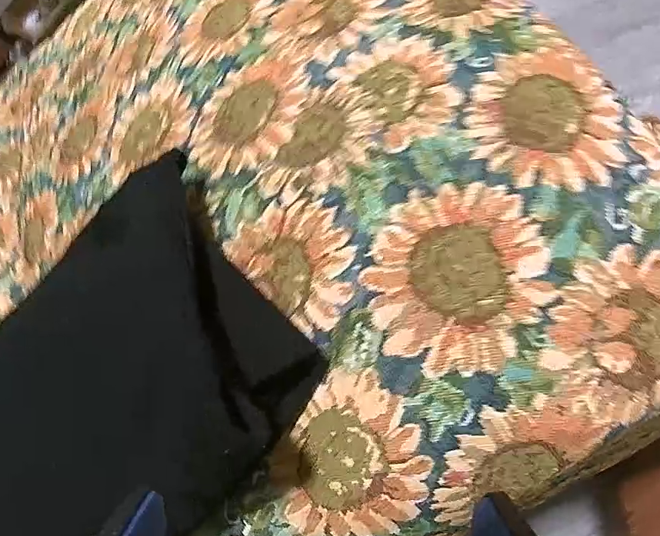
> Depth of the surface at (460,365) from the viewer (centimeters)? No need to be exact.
19
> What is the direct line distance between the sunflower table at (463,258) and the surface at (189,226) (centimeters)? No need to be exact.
13
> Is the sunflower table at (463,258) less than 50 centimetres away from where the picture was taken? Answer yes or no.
Yes
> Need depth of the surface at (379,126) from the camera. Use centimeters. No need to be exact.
24
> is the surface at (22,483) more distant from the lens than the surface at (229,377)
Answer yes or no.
Yes
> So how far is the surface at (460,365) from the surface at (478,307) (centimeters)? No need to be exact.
3
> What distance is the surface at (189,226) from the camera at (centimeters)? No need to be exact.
22
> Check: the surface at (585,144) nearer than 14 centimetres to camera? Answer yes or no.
No
